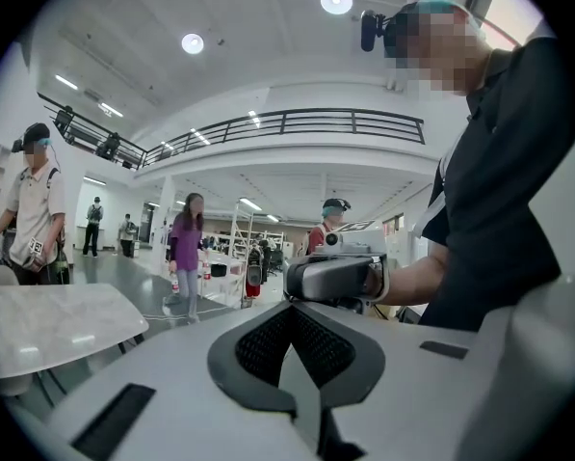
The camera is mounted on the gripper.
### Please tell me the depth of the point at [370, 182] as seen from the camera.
2.91 meters

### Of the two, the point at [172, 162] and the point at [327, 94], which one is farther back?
The point at [172, 162]

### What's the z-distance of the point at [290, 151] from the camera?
2.18 meters

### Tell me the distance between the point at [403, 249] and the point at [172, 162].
5.40 meters

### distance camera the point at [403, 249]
2.28 meters

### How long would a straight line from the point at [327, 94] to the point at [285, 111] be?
1.04 meters

